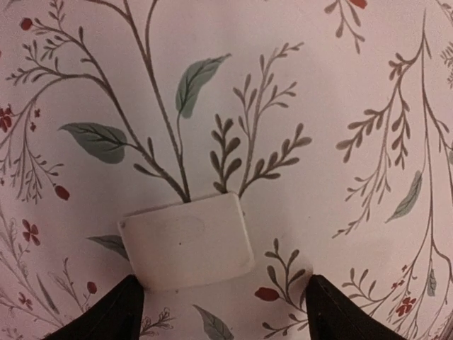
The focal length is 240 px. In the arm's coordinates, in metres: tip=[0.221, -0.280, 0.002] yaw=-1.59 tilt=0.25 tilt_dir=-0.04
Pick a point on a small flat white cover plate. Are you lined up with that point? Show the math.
Small flat white cover plate: pixel (187, 240)
Spot straight below the gripper: (225, 287)
Gap right in the image ≈ -0.014 m
Gap up in the image ≈ 0.024 m
Image right, in the arm's axes = (cos(yaw), sin(yaw)) = (cos(-1.59), sin(-1.59)) = (-0.019, -1.000)
Image up, in the arm's axes = (-sin(yaw), cos(yaw)) = (1.000, -0.019)
Move = gap right * image right + gap up * image up = -0.014 * (-0.019, -1.000) + 0.024 * (1.000, -0.019) = (0.024, 0.014) m
Target = tip + move = (0.221, -0.280) + (0.024, 0.014) = (0.245, -0.266) m
Distance to move = sqrt(0.024^2 + 0.014^2) = 0.028 m
Lined up (within 0.02 m)? 0.028 >= 0.02, so no
